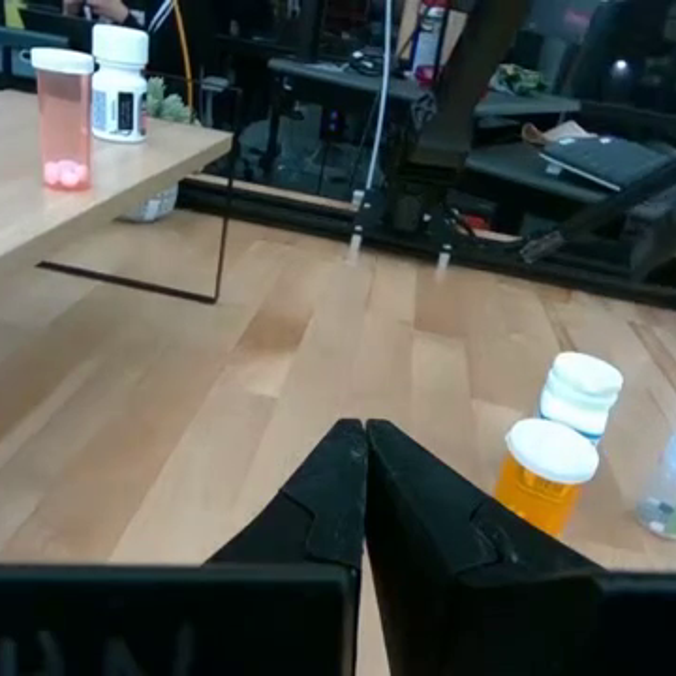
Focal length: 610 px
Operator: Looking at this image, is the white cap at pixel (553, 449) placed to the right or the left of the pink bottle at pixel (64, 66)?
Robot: right
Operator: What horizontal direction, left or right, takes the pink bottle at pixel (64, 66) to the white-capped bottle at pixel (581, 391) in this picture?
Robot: right
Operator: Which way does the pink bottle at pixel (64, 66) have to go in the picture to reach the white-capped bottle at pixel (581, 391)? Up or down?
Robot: down
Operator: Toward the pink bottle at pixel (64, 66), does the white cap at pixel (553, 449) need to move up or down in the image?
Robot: up
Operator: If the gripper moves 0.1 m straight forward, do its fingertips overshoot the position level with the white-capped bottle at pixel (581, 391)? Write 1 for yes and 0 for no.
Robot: 0
